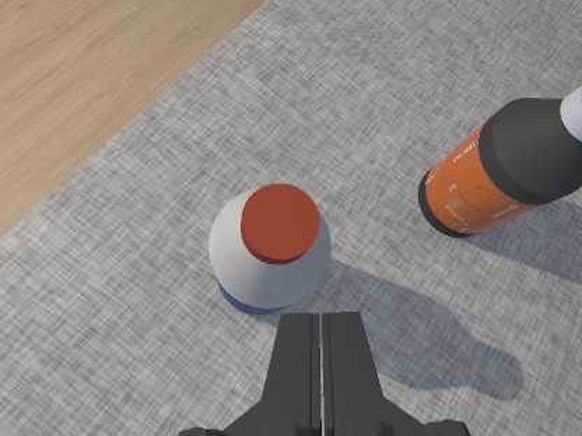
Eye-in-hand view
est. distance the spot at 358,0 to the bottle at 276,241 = 0.312m.
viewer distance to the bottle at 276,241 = 0.154m.
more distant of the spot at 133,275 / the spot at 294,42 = The spot at 294,42.
